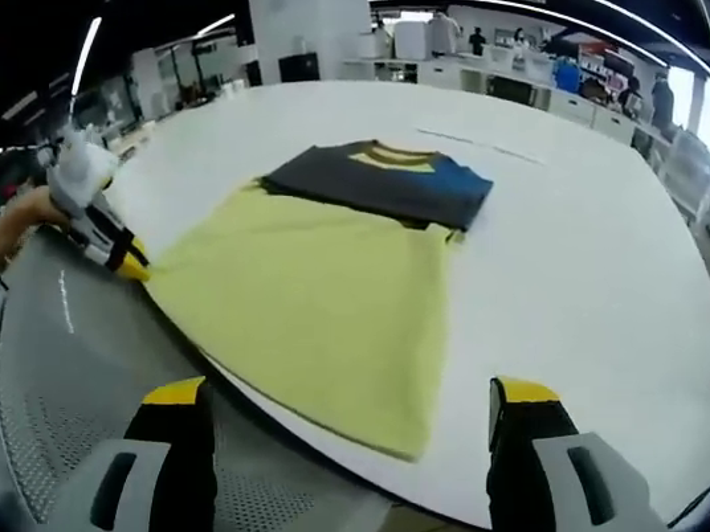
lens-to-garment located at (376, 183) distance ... 386 mm
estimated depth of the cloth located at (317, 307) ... 247 mm
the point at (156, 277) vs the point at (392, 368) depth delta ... 93 mm
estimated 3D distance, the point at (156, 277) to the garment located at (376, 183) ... 326 mm
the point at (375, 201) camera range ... 349 mm
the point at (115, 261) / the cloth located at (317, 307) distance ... 259 mm
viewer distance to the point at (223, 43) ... 4066 mm
